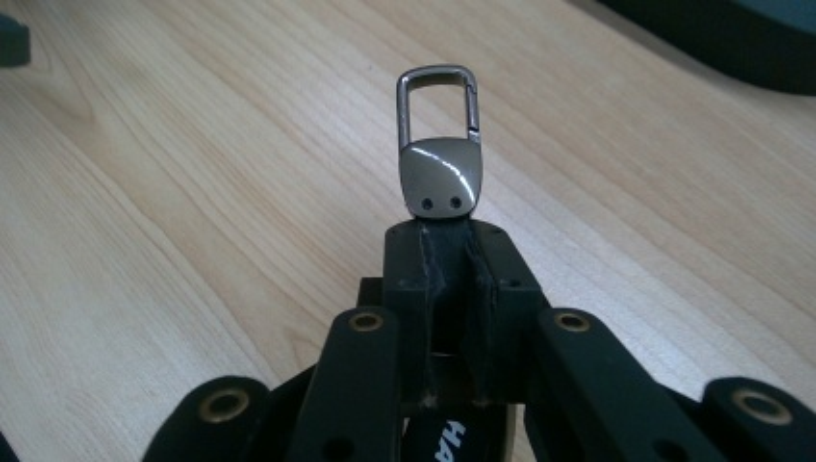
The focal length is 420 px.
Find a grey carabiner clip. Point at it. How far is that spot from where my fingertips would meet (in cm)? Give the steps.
Where the fingertips would meet: at (440, 255), depth ≈ 11.2 cm
Grey carabiner clip: at (439, 160), depth ≈ 8.1 cm
Ahead = object depth - fingertip depth = 8.1 - 11.2 = -3.1 cm
Right of the fingertips ≈ -0.3 cm
Down from the fingertips ≈ -2.0 cm
Straight-line distance = sqrt(ahead^2 + right^2 + down^2) = sqrt((-3.1)^2 + (-0.3)^2 + (-2.0)^2) = 3.7 cm
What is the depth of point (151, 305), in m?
0.165
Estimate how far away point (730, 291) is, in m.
0.154
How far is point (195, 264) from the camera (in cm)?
16.9
